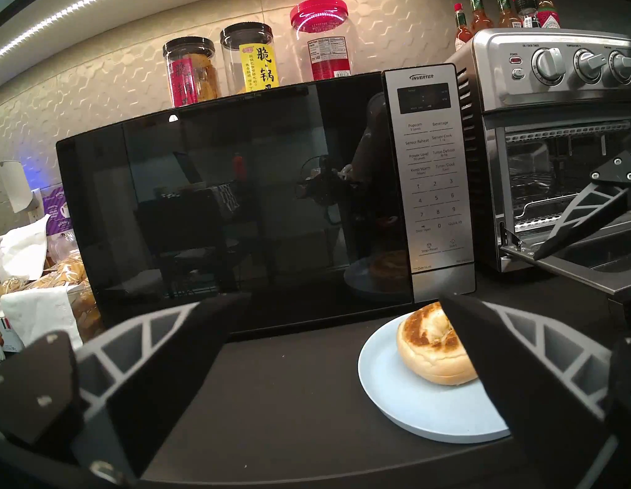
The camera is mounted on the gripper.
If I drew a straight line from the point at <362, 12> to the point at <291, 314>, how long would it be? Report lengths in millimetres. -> 693 millimetres
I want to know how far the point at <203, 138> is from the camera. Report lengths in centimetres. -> 34.1 centimetres
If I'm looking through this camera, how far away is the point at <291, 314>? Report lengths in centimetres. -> 39.5 centimetres
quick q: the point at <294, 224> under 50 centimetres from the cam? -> Yep
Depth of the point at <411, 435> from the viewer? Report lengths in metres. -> 0.221 metres
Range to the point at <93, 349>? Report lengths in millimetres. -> 68 millimetres
